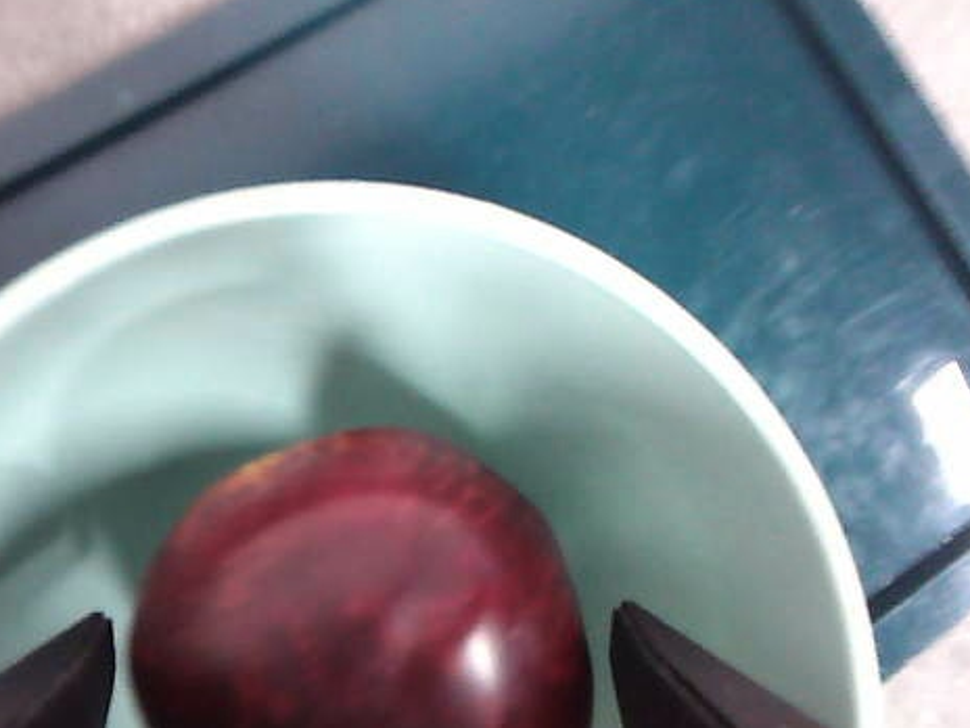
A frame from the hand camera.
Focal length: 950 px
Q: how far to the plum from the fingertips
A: 26 millimeters.
